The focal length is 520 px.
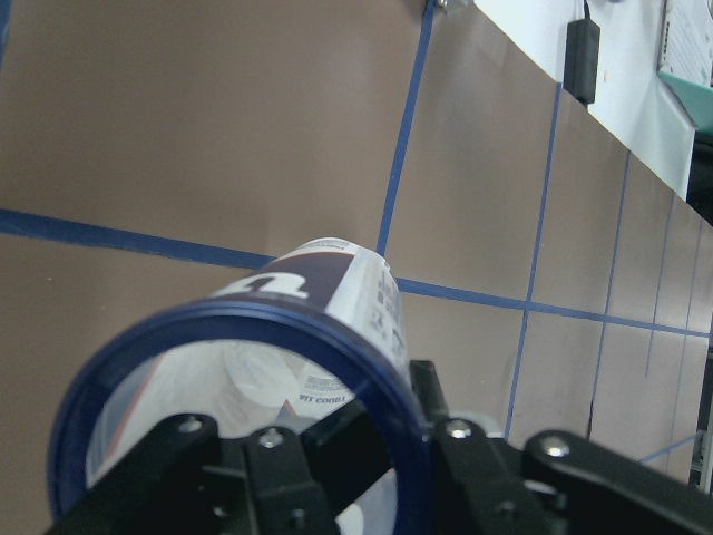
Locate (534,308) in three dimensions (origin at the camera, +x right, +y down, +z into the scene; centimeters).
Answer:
(18.1, 4.5, 55.8)

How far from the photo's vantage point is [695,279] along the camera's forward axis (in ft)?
3.523

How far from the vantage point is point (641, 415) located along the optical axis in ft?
2.910

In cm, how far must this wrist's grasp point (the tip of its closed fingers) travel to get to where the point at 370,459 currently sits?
3.9

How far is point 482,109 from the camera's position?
451 millimetres

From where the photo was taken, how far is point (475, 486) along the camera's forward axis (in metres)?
0.093

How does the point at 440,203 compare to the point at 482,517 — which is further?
the point at 440,203

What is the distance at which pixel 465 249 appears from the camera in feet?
1.484

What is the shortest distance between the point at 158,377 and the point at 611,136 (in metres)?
0.657

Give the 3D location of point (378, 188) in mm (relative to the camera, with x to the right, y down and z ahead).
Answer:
(9, -54, 367)

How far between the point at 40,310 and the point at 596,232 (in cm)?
62.2

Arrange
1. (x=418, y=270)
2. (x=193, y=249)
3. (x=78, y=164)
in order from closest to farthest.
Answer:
(x=78, y=164) → (x=193, y=249) → (x=418, y=270)

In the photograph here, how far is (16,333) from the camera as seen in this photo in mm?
217

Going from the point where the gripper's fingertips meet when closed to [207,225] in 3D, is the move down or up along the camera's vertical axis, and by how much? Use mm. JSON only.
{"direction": "up", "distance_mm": 60}

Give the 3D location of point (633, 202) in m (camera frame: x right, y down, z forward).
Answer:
(0.387, -0.092, 0.752)

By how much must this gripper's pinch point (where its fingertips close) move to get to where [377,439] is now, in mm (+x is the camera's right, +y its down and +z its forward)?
(-9, 3, -34)

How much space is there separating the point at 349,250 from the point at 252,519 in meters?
0.181

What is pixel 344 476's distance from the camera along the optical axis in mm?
99

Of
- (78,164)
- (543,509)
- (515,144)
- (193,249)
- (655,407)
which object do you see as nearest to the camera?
(543,509)

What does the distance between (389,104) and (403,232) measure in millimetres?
93

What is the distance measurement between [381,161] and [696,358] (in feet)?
3.639

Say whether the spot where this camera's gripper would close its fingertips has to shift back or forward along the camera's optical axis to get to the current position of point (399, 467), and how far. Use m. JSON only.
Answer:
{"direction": "back", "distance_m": 0.028}

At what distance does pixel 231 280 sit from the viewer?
0.289m

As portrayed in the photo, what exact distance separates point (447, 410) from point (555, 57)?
0.637m

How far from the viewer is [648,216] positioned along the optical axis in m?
0.810

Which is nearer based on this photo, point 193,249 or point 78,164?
point 78,164

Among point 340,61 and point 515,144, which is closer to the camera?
point 340,61
